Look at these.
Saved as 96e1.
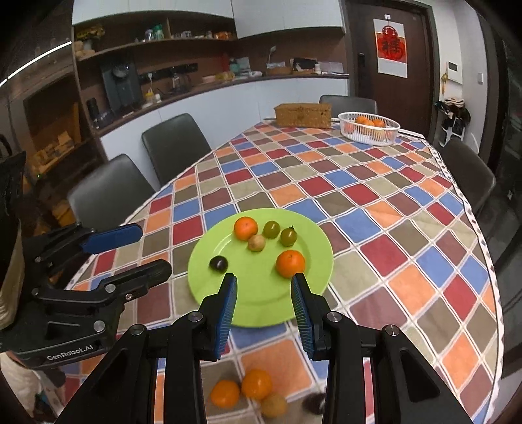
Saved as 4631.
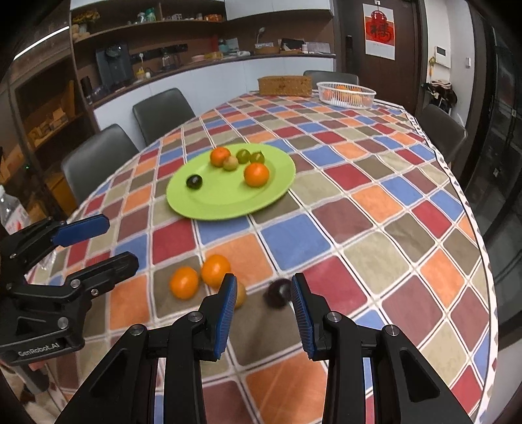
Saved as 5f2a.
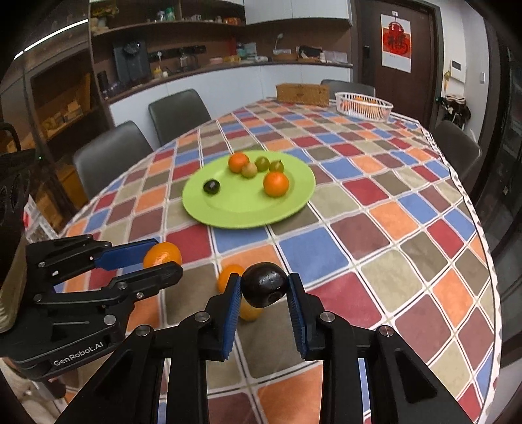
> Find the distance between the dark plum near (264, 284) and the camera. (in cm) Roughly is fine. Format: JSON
{"answer_cm": 11}
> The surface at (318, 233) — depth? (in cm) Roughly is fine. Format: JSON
{"answer_cm": 26}
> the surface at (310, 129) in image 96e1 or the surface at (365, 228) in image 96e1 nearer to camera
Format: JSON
{"answer": "surface at (365, 228) in image 96e1"}
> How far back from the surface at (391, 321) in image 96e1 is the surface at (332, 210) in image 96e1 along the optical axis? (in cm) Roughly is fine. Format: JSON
{"answer_cm": 18}
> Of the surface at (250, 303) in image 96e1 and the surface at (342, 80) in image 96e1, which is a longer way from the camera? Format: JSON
{"answer": "surface at (342, 80) in image 96e1"}
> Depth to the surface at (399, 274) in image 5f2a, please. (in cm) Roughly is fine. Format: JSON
{"answer_cm": 20}
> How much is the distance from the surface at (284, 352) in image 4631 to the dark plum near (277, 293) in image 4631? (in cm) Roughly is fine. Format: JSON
{"answer_cm": 6}
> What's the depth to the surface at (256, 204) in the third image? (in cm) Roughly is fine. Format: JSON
{"answer_cm": 30}
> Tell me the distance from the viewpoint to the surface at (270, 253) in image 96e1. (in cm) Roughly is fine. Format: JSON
{"answer_cm": 32}
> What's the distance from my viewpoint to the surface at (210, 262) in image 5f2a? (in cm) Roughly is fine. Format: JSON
{"answer_cm": 24}
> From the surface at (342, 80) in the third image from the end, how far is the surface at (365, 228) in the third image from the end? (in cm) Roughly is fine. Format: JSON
{"answer_cm": 170}
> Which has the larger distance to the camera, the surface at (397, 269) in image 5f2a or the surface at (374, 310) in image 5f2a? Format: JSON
{"answer": "surface at (397, 269) in image 5f2a"}
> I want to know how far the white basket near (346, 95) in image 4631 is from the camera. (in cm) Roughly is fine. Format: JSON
{"answer_cm": 63}
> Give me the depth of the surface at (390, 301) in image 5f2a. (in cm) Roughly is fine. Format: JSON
{"answer_cm": 18}
